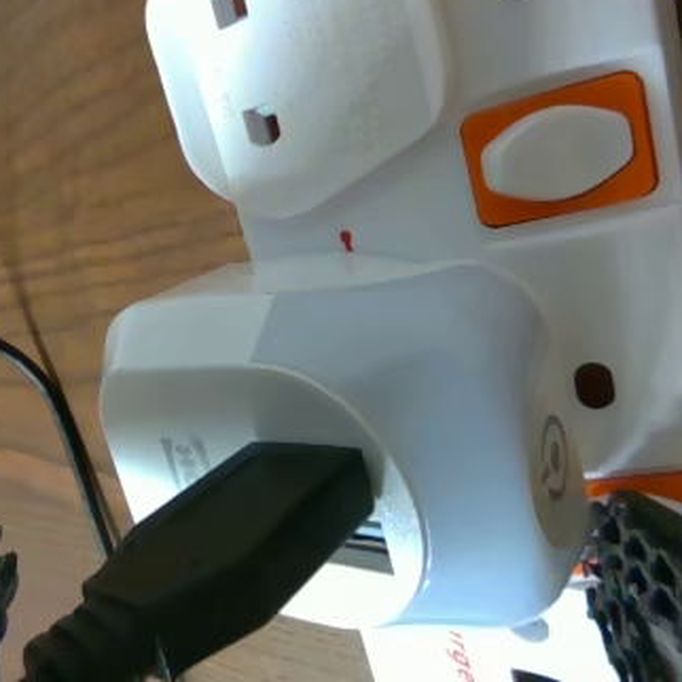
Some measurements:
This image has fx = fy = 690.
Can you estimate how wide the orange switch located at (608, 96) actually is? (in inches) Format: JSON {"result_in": 0.6}
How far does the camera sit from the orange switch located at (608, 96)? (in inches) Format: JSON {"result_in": 3.3}
